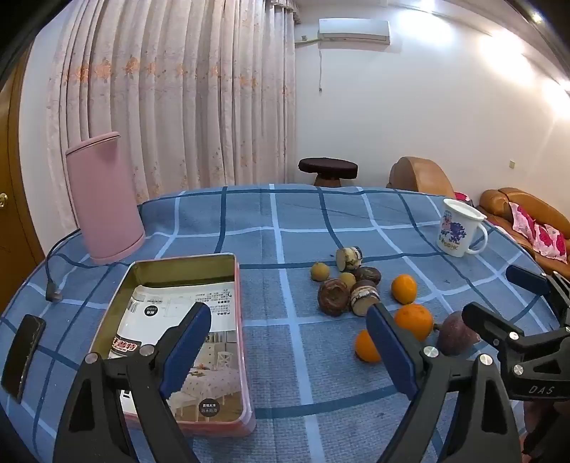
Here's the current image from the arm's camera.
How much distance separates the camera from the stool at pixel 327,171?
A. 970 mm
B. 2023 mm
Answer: B.
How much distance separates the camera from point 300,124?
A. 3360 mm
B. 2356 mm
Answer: B.
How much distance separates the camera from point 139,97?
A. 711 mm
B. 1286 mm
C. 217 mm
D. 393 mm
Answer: A.
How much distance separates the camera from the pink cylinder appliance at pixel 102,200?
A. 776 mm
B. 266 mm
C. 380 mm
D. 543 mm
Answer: B.
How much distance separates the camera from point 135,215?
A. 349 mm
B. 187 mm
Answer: A.
